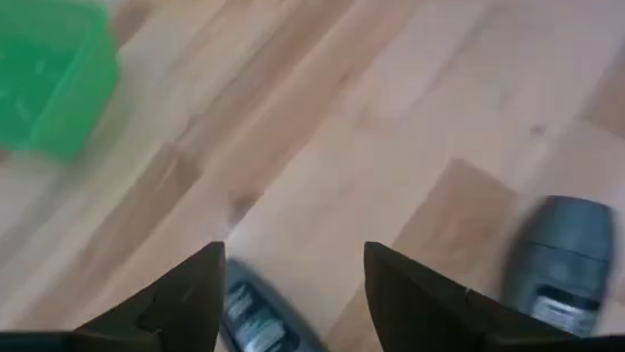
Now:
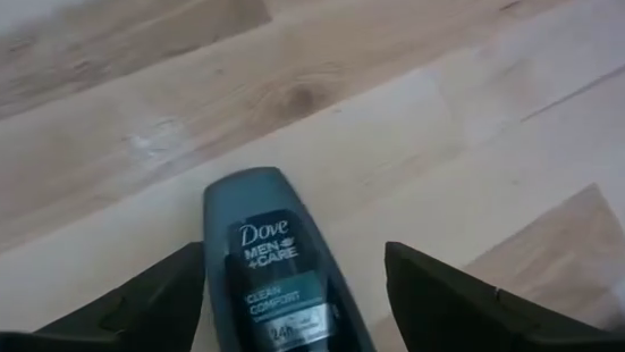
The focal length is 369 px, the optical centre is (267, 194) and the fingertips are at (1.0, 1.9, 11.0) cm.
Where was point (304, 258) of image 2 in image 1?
[257, 302]
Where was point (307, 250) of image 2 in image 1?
[258, 296]
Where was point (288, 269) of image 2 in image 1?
[251, 311]
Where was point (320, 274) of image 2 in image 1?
[267, 307]
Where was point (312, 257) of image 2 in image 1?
[261, 299]
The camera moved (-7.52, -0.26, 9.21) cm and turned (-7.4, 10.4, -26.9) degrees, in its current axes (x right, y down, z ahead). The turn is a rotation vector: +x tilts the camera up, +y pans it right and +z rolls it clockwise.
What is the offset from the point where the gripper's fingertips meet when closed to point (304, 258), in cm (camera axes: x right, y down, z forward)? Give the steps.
In image 1: (257, 302)
Lens distortion: small
Corrected for the turn = (257, 302) rotated by (7.4, -10.4, 26.9) degrees = (155, 224)
Parallax in x = 155 - 304 = -149 px
Pixels from centre = 155 - 267 = -112 px
Depth = (focal length · move right - pixels from centre · move ahead) / parallax = (369 · (-7.52) - (-112) · 9.21) / (-149) = (-2774.88 - (-1031.52)) / (-149) = -1743.36 / (-149) = 11.7 cm
Right of the camera = (x - centre x) · depth / focal length = (304 - 267) · 11.7 / 369 = 1.2 cm
Down from the camera = (y - centre y) · depth / focal length = (258 - 194) · 11.7 / 369 = 2.0 cm
From the fingertips = (right, down, depth) - fingertips = (1.2, 2.0, 11.7) - (1.0, 1.9, 11.0) = (0.2, 0.1, 0.7) cm
Is that point where the fingertips would close? maybe
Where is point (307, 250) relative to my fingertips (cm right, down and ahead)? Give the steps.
In image 1: (258, 296)
Lens distortion: small
Corrected for the turn = (258, 296) rotated by (7.4, -10.4, 26.9) degrees = (158, 219)
Parallax in x = 158 - 307 = -149 px
Pixels from centre = 158 - 267 = -109 px
Depth = (focal length · move right - pixels from centre · move ahead) / parallax = (369 · (-7.52) - (-109) · 9.21) / (-149) = (-2774.88 - (-1003.89)) / (-149) = -1770.99 / (-149) = 11.9 cm
Right of the camera = (x - centre x) · depth / focal length = (307 - 267) · 11.9 / 369 = 1.3 cm
Down from the camera = (y - centre y) · depth / focal length = (250 - 194) · 11.9 / 369 = 1.8 cm
From the fingertips = (right, down, depth) - fingertips = (1.3, 1.8, 11.9) - (1.0, 1.9, 11.0) = (0.3, -0.1, 0.9) cm
Is that point where the fingertips would close? maybe
